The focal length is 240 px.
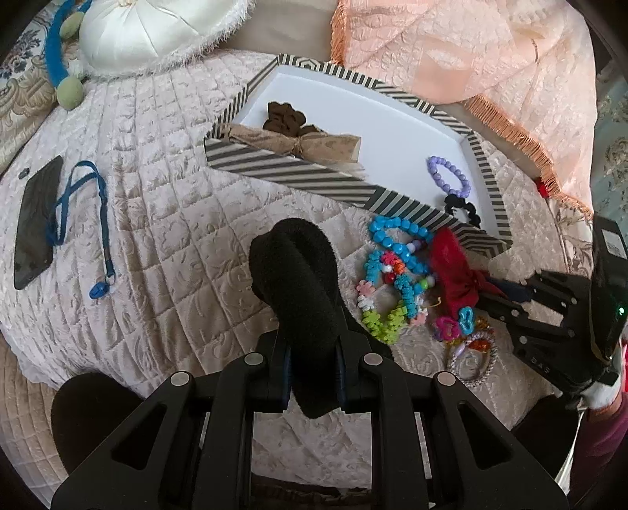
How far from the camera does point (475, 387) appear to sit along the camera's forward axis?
0.536 feet

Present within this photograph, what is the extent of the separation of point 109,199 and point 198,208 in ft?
0.282

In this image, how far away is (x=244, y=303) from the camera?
156mm

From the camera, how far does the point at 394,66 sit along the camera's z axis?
0.328 m

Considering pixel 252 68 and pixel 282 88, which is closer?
pixel 282 88

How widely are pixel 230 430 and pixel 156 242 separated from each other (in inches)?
6.21

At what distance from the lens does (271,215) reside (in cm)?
18.9

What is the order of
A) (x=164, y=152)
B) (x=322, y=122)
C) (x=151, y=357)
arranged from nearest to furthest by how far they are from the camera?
1. (x=151, y=357)
2. (x=164, y=152)
3. (x=322, y=122)

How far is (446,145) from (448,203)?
15.3cm

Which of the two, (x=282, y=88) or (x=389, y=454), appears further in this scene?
(x=282, y=88)

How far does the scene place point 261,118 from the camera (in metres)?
0.232

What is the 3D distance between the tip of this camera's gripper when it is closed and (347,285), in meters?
0.057

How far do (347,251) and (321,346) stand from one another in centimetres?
11.5

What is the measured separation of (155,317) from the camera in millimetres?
137

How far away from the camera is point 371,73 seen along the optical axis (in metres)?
0.350

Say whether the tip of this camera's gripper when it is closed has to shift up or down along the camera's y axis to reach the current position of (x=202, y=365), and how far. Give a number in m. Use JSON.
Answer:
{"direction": "down", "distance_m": 0.036}

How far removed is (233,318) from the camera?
15.0cm

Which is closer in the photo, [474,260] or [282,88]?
[474,260]

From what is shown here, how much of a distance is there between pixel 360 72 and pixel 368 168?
285 millimetres

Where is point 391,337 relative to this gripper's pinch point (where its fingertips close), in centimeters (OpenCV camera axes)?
(5.7, 2.1, 2.6)

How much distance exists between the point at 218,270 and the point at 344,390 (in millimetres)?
125

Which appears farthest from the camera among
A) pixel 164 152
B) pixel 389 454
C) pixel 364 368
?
pixel 164 152

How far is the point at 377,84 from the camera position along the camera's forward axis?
27.9 cm

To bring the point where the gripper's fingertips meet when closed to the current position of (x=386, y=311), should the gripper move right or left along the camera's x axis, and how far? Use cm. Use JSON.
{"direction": "right", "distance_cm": 5.8}

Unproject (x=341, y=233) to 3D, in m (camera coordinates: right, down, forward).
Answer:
(0.025, -0.020, 0.197)

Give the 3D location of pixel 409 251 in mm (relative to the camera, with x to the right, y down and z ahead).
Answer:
(82, -5, 191)

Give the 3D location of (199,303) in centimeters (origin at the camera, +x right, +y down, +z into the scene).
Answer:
(-7.5, 3.1, 14.9)
